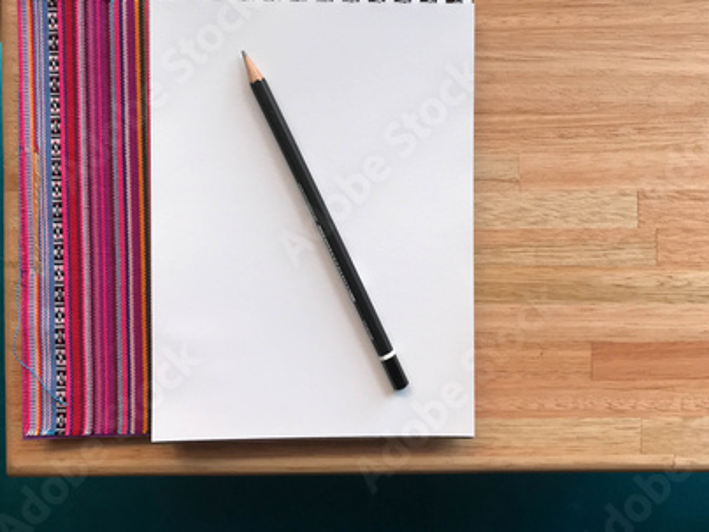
distance camera the black pencil
Roughly is fine. -> about 20 inches
What's the camera's distance to the spot at pixel (657, 62)? Roughly is fine. -> about 21 inches
At what distance from the camera does the spiral notebook appear? Roughly is fine. -> about 20 inches
How far is the black pencil at (329, 227) located from the spot at pixel (37, 32)? Roughly is fine. -> about 6 inches
What distance is the spot at pixel (37, 32) from the camera at? Roughly is fine. -> about 20 inches
Camera distance of the spot at pixel (427, 35)? Roughly is fine. -> about 21 inches
